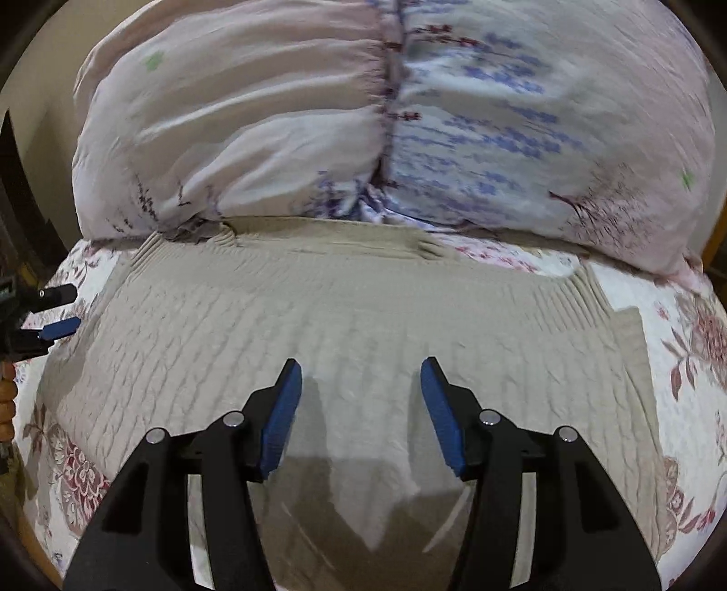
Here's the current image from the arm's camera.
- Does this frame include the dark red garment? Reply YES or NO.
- NO
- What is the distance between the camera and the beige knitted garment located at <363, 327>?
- The distance from the camera to the beige knitted garment located at <363, 327> is 16.1 centimeters.
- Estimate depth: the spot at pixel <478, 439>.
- In camera coordinates, the spot at pixel <478, 439> has a depth of 7.0 centimeters.
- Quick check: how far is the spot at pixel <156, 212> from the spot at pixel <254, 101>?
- The distance separating the spot at pixel <156, 212> and the spot at pixel <254, 101> is roughly 16.3 centimeters.
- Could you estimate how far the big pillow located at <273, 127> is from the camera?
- The distance between the lens and the big pillow located at <273, 127> is 19.2 centimeters.
